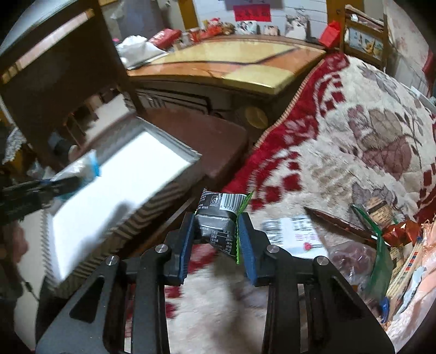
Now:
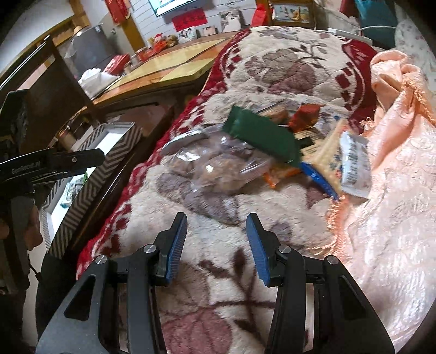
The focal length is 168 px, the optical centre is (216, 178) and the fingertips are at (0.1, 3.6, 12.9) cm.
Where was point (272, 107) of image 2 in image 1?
[382, 209]
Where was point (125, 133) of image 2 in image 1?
[183, 169]
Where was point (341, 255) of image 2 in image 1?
out of view
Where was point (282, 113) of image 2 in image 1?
[388, 222]
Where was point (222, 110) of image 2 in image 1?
[324, 179]
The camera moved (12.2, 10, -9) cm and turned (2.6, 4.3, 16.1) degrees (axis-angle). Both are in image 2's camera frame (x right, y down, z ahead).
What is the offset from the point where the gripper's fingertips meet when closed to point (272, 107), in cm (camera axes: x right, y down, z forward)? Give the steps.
Match in image 1: (382, 209)
Lens distortion: too large to triangulate
Estimated depth ≈ 24.2 cm
Right of the camera ≈ 9.1 cm
Down from the camera ≈ -11.3 cm
Offset = (right, down, depth) - fingertips = (9.1, -11.3, 24.2) - (0.1, 3.6, 12.9) = (9.0, -14.9, 11.3) cm
Between the fingers? no
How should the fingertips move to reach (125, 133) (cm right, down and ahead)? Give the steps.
Match in image 1: (183, 169)
Lens distortion: too large to triangulate
Estimated depth ≈ 28.4 cm
Right of the camera ≈ -17.6 cm
Down from the camera ≈ -8.7 cm
Offset = (right, down, depth) - fingertips = (-17.6, -8.7, 28.4) - (0.1, 3.6, 12.9) = (-17.7, -12.3, 15.5) cm
Between the fingers? no
